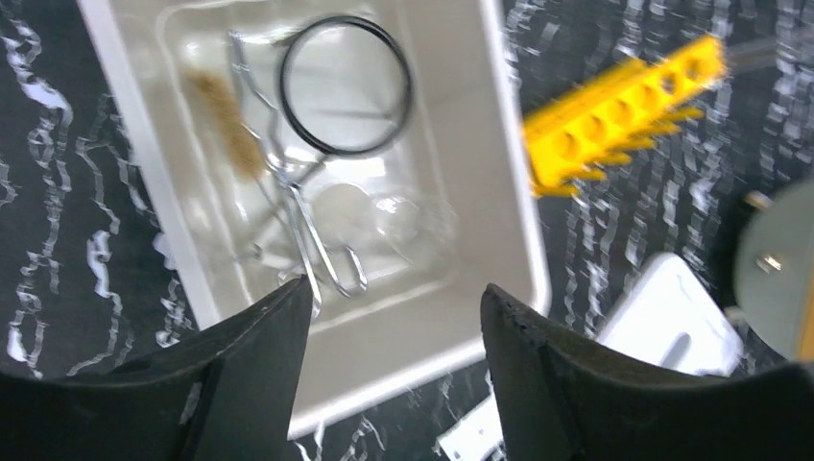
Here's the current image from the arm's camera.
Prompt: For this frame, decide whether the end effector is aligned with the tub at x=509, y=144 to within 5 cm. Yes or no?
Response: No

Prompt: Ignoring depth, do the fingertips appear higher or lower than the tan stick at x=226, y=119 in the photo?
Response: Lower

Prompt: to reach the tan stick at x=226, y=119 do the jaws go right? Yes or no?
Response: No

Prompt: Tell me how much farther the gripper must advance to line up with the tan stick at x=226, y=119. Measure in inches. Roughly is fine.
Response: 8

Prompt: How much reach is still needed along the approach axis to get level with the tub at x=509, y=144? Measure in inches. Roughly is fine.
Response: 5

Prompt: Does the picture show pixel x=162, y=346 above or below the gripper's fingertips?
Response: Below

